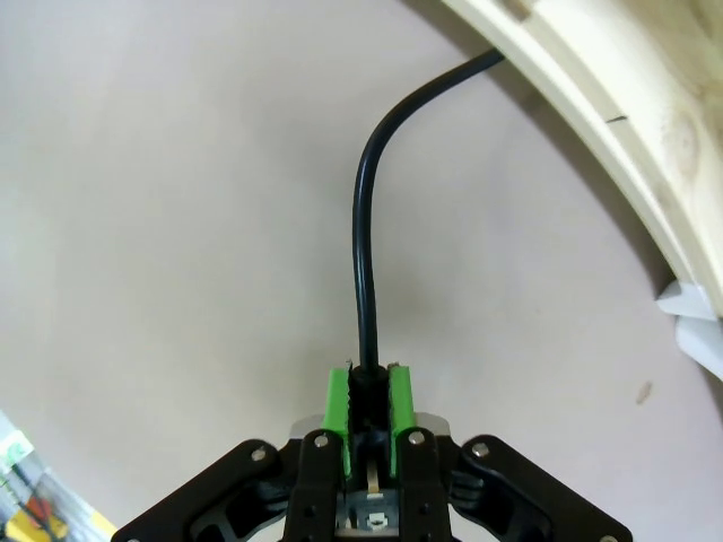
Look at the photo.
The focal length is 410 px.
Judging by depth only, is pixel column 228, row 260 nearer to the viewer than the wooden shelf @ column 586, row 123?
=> no
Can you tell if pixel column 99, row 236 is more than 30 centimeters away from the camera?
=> no
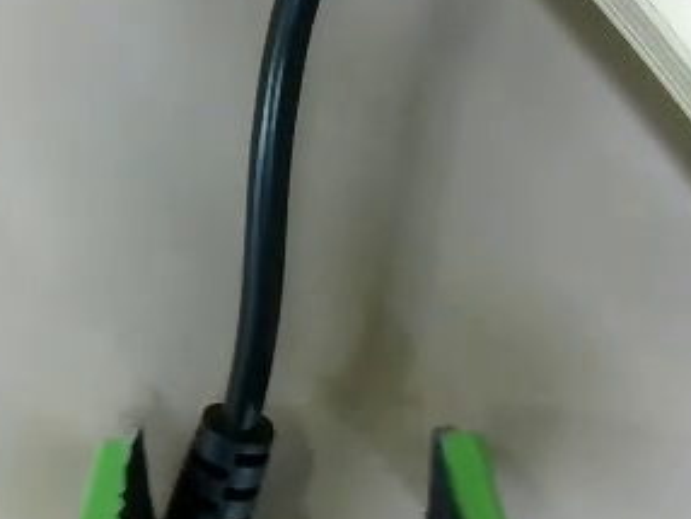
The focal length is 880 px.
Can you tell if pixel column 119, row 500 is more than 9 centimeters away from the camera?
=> yes
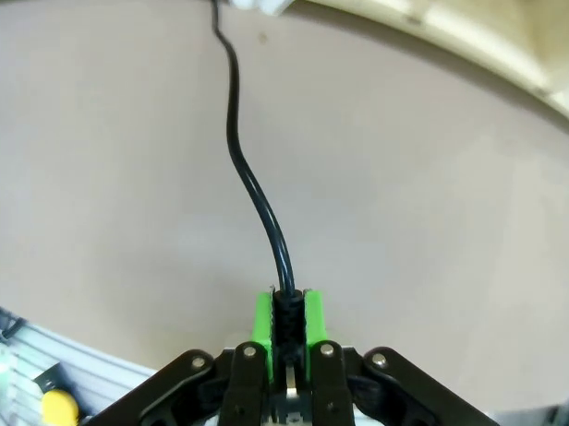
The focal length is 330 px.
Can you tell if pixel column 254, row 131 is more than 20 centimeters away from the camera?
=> yes
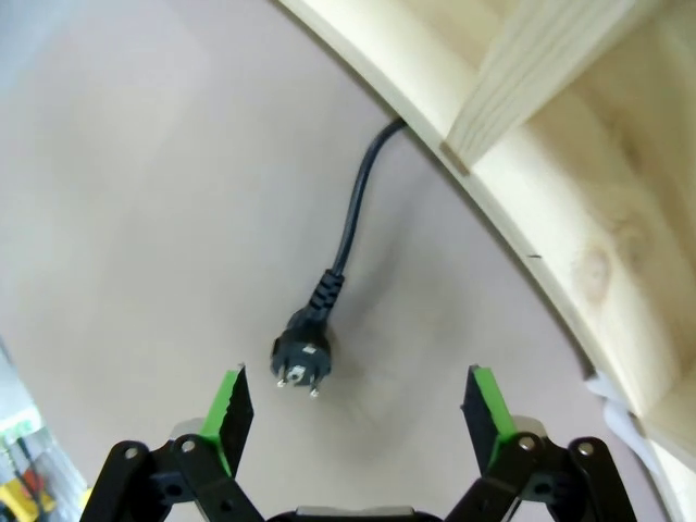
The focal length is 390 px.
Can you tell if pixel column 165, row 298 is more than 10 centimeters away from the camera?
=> yes
